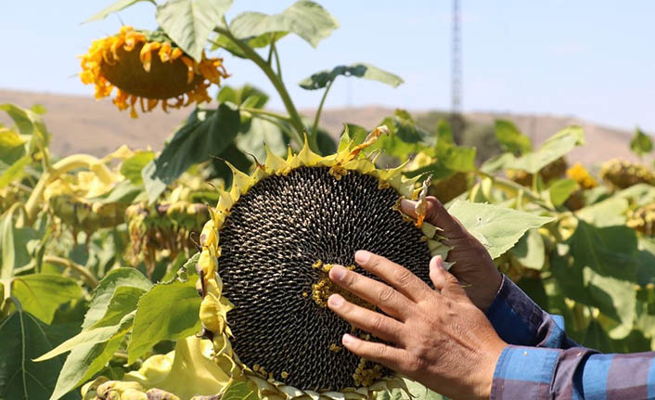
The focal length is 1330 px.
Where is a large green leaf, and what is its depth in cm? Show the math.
Position in the image: (607, 271)
Edges: (595, 226), (624, 335)
Size in pixels = sqrt((624 - 595)^2 + (335 - 226)^2) = 113 px
Actual size ≈ 18.6 cm
Distance = focal length * actual size / size in pixels = 1330 * 18.6 / 113 = 218.9 cm
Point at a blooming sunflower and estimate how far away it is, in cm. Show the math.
Position in the image: (148, 70)
Edges: (82, 61), (219, 82)
Size in pixels = sqrt((219 - 82)^2 + (82 - 61)^2) = 139 px
Actual size ≈ 20.4 cm
Distance = focal length * actual size / size in pixels = 1330 * 20.4 / 139 = 195.2 cm
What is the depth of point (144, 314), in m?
1.471
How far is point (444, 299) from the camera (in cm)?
134.8
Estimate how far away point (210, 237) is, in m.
1.330
